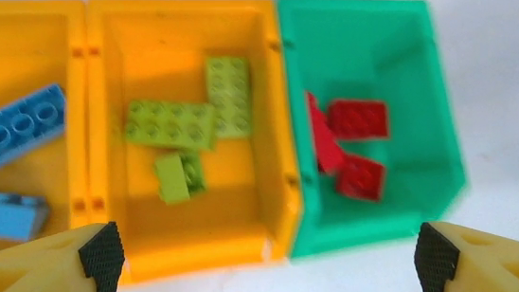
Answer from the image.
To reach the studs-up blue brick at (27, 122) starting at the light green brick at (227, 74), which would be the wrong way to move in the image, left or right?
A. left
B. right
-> B.
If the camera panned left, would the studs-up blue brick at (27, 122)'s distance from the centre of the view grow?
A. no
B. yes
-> A.
